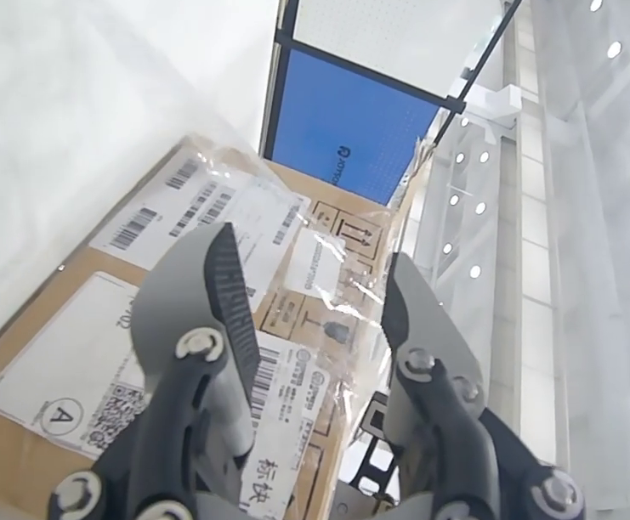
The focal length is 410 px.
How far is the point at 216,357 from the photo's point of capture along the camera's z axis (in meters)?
0.088

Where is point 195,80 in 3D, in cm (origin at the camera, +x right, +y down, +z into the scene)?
(-8.1, -12.2, 27.5)

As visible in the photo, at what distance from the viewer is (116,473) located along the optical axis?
0.072 m

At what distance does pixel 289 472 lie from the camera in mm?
165

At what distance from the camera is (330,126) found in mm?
2613

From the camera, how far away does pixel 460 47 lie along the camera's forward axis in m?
2.041

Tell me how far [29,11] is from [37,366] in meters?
0.136

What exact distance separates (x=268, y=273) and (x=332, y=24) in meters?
2.297

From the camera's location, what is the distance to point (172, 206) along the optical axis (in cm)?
24.2

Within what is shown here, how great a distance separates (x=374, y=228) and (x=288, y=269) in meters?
0.072

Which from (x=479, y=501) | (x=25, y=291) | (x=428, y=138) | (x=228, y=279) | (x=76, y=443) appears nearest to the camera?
(x=479, y=501)

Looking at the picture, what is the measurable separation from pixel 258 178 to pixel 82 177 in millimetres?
109

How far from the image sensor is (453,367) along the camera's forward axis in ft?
0.293

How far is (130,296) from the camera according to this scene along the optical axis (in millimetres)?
198

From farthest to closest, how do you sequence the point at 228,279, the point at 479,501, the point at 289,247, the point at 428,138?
the point at 428,138 > the point at 289,247 > the point at 228,279 > the point at 479,501

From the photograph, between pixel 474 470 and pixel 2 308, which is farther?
pixel 2 308

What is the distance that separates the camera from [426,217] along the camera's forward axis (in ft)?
24.599

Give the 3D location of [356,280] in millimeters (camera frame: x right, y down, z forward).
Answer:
(25, 12, 240)

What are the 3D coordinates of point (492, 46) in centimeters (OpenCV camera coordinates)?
(88.7, -107.1, 200.4)

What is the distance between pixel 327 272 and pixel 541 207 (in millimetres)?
6716

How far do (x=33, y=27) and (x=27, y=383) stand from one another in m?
0.136

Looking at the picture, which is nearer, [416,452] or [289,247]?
[416,452]

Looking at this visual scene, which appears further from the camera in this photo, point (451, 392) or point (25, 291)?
point (25, 291)
